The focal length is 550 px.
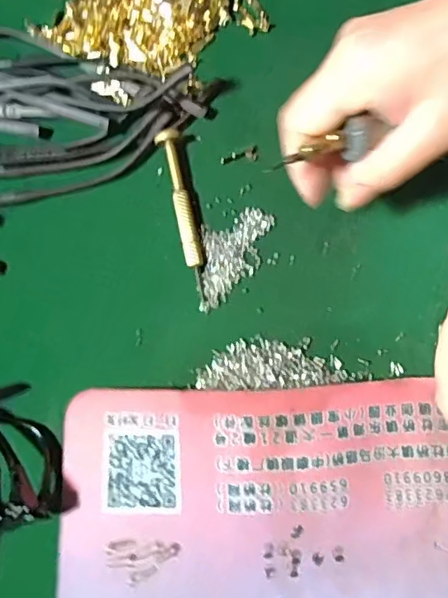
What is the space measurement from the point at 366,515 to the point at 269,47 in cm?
25.6

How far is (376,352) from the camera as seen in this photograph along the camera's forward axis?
11.17 inches

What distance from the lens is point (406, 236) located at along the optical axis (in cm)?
28.7

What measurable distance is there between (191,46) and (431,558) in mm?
296

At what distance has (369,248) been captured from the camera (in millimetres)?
290

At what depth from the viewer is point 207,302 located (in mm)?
294

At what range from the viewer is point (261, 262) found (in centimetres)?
29.4

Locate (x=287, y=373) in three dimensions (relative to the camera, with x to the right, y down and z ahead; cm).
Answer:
(3.3, 3.6, 28.3)

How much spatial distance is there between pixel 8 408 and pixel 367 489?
0.609 ft

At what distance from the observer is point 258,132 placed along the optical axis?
0.983 feet

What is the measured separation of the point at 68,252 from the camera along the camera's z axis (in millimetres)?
311

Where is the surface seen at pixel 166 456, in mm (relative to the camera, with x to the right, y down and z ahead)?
(-27, 76, 286)

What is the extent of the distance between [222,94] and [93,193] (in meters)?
0.092

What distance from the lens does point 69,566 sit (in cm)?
28.9

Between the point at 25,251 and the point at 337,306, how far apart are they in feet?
0.570

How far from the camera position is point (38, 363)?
304mm

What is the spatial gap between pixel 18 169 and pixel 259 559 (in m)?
0.237

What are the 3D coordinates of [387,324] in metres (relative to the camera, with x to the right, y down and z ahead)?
(0.086, 0.012, 0.285)
